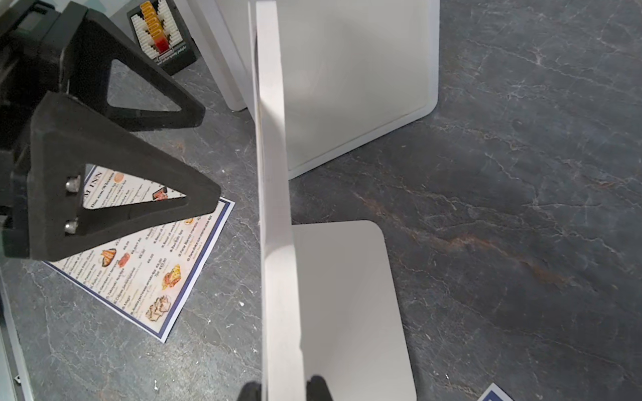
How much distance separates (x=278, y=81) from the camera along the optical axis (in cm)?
10.9

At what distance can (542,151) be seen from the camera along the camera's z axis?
0.33 m

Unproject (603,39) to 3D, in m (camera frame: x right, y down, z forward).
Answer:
(0.265, -0.141, 0.365)

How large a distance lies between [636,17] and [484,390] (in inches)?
14.13

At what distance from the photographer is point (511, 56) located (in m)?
0.37

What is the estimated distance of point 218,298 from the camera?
1.024ft

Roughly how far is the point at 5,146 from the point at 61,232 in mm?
35

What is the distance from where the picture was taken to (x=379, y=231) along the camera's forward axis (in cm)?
31.7

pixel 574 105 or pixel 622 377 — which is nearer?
pixel 622 377

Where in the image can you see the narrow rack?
(277, 238)

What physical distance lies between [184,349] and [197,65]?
0.34m

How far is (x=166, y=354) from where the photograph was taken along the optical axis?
297 mm

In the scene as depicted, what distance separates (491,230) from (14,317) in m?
0.50

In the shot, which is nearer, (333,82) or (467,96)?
(333,82)

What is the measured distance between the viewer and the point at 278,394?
2.86 inches

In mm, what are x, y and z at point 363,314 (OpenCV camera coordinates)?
(33, 90, 285)

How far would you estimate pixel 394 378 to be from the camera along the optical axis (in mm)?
264

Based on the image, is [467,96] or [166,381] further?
[467,96]
